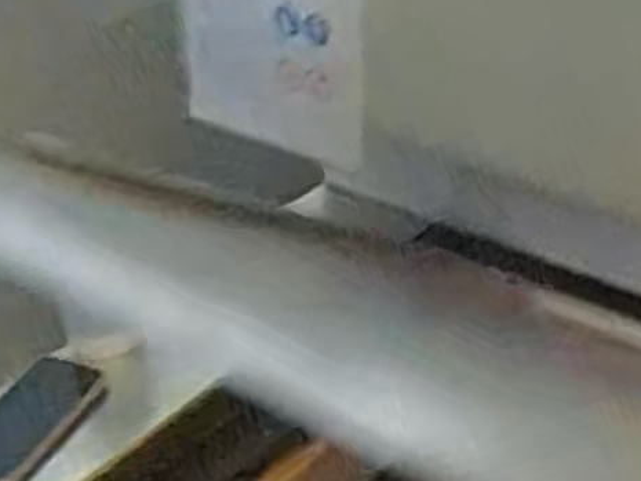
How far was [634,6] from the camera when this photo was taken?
0.820 meters

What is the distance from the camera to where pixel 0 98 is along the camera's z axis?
1.116 m

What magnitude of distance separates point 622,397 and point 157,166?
504mm

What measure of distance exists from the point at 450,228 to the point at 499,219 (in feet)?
0.165

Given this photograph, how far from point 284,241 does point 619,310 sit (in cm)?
32.6

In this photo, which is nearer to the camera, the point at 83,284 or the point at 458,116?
the point at 458,116

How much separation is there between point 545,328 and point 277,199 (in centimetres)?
28.6

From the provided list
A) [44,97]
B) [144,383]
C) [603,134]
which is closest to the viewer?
[603,134]

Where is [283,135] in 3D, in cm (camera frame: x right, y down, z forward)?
(-3.5, -9.8, 104.4)

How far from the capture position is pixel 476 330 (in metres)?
1.053

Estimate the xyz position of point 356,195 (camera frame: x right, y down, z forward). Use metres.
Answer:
(0.034, -0.043, 1.049)

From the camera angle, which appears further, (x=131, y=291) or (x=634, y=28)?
(x=131, y=291)

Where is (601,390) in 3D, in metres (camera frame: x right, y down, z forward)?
(0.263, 0.141, 1.024)

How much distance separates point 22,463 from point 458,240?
1.488 feet

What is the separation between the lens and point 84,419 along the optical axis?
3.248 ft

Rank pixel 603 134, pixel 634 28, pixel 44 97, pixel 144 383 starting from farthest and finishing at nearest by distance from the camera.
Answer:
1. pixel 44 97
2. pixel 144 383
3. pixel 603 134
4. pixel 634 28

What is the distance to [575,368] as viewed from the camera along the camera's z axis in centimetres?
102.5

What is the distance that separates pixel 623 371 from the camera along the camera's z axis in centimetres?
103.0

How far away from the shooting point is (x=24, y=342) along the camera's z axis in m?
1.057

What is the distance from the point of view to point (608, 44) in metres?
0.861

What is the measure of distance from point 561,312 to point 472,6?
0.302m

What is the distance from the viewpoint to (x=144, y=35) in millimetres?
1077

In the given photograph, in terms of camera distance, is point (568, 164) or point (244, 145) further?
point (244, 145)
